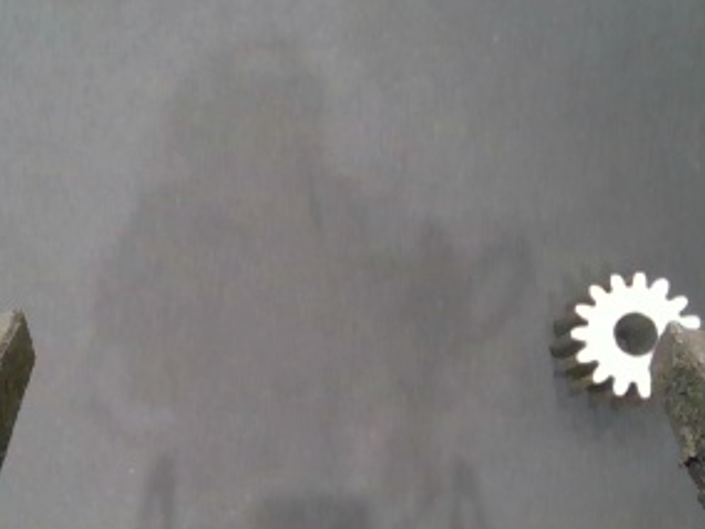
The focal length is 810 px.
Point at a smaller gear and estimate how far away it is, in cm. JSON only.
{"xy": [609, 336], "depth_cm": 26.9}
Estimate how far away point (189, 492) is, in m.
0.291
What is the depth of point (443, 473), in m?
0.288
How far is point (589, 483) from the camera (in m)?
0.286
